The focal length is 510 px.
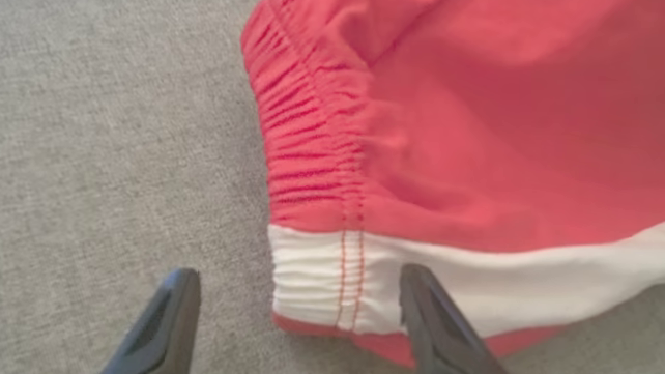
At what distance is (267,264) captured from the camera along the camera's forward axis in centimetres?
12.7

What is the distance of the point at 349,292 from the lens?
106 millimetres

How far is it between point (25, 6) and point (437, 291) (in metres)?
0.154

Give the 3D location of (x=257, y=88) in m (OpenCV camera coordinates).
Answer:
(-0.018, -0.023, 0.123)

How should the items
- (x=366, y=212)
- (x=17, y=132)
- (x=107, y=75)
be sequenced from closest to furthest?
(x=366, y=212) < (x=17, y=132) < (x=107, y=75)

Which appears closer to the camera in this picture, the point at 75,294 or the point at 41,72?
the point at 75,294

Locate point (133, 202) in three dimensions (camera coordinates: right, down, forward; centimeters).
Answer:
(-5.1, 0.4, 12.6)

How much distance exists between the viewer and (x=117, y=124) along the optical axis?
0.139 m

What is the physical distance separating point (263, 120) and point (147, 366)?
0.208 ft

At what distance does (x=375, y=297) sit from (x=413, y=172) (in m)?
0.030

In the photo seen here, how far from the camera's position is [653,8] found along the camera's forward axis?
0.145 meters

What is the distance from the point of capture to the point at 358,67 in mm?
118

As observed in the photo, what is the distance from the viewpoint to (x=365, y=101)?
114mm

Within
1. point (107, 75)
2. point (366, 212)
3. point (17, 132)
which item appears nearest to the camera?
point (366, 212)

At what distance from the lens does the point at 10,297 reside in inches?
4.06

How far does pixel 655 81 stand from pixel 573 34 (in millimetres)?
34

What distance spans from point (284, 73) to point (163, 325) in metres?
0.065

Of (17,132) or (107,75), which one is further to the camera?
(107,75)

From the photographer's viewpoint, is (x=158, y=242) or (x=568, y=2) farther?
(x=568, y=2)

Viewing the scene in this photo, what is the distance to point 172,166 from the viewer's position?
0.136 metres

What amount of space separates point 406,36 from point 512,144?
0.045 m

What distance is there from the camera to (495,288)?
12.3cm

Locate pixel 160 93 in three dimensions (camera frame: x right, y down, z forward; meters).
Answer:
(-0.051, -0.028, 0.150)
